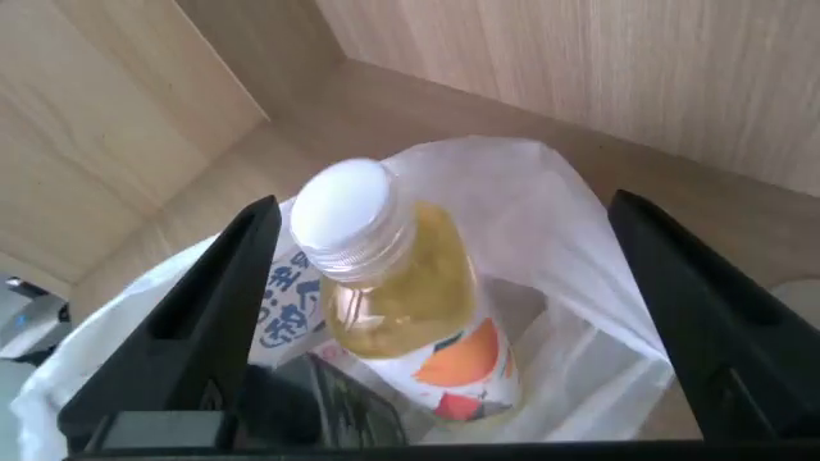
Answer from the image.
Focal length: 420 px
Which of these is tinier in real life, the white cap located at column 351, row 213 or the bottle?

white cap

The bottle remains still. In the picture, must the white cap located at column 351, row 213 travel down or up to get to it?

down

